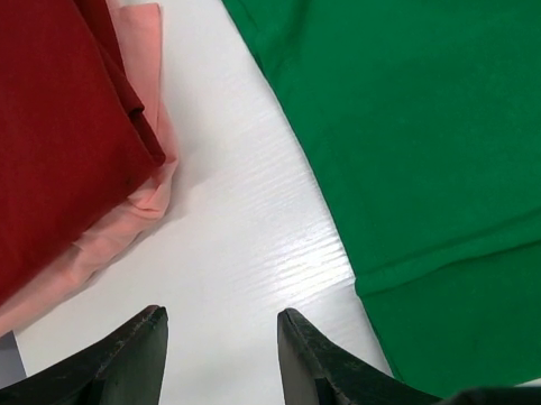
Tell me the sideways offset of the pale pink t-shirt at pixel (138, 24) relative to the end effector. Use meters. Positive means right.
-0.059
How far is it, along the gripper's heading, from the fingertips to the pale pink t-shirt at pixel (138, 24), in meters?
0.233
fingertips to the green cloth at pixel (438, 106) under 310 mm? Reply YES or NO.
YES
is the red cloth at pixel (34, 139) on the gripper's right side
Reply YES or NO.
NO
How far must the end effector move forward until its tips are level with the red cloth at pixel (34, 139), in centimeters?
13.6
